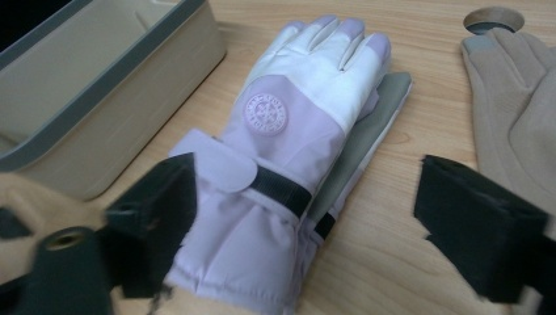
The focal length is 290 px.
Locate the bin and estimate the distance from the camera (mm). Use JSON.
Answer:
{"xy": [99, 84], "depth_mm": 236}

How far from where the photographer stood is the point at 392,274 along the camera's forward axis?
0.18 meters

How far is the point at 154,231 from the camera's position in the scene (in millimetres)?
65

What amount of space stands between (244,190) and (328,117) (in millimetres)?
74

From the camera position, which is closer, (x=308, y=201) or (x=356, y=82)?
(x=308, y=201)

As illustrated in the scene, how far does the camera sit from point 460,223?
7.3 centimetres

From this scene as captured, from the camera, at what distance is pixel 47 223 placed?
275 mm

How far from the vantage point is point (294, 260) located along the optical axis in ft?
0.53

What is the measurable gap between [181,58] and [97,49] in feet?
0.60

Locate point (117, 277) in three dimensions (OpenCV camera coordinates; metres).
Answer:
(-0.037, 0.028, 0.065)

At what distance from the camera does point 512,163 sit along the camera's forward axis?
0.20m

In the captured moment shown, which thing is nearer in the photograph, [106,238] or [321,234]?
[106,238]

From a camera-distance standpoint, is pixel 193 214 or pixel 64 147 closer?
pixel 193 214

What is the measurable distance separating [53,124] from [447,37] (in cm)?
36.5

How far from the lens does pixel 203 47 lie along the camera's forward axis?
1.059 feet

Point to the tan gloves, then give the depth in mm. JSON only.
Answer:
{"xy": [518, 112], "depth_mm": 208}

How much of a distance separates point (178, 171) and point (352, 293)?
0.15m

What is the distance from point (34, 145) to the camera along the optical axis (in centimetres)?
21.4

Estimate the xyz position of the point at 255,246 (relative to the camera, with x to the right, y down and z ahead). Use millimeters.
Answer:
(-12, 48, 152)
